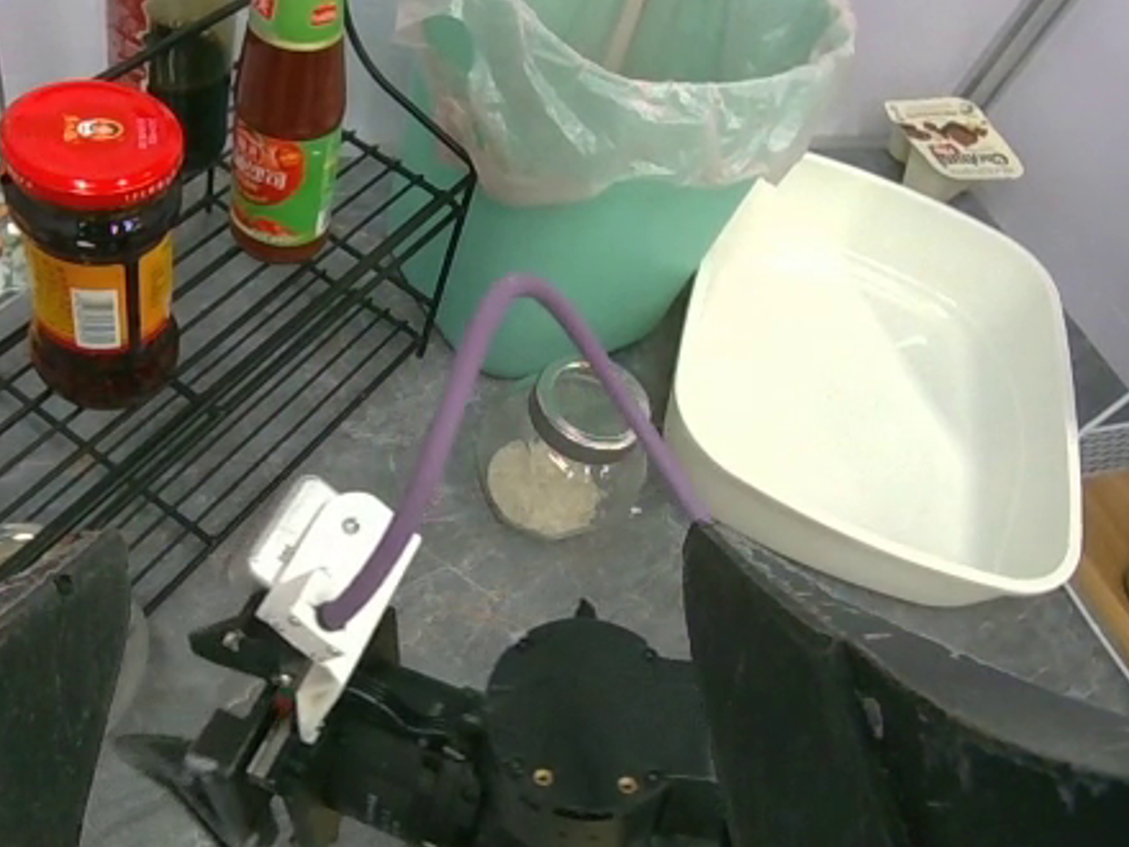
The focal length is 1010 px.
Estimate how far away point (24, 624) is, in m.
0.109
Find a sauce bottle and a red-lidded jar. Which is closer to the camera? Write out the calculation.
Sauce bottle: at (291, 73), depth ≈ 44.4 cm
Red-lidded jar: at (91, 150), depth ≈ 36.3 cm
Comparison: 36.3 < 44.4
Closer to the camera: red-lidded jar
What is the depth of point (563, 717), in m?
0.274
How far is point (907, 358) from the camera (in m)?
0.802
